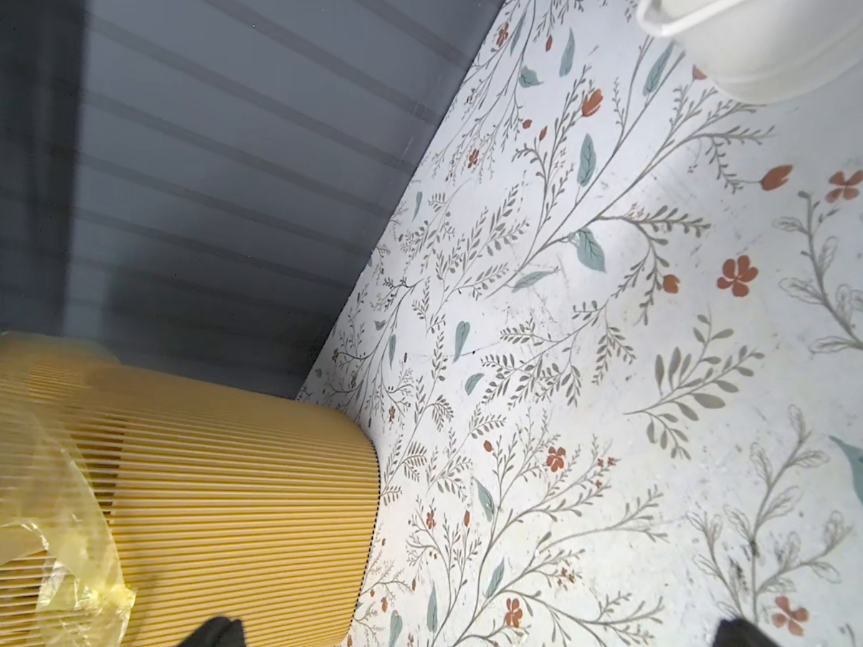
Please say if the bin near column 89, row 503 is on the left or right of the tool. It's left for the bin near column 89, row 503.
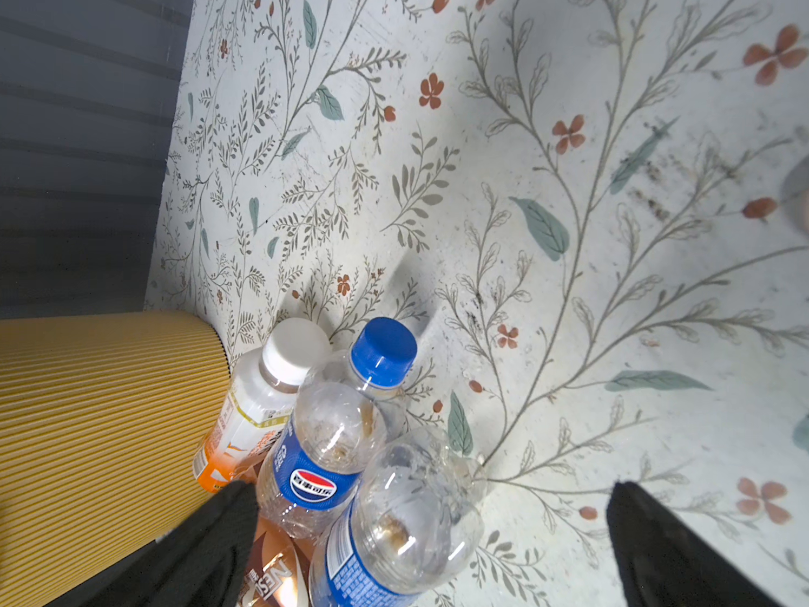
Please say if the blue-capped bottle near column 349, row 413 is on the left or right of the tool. It's left for the blue-capped bottle near column 349, row 413.
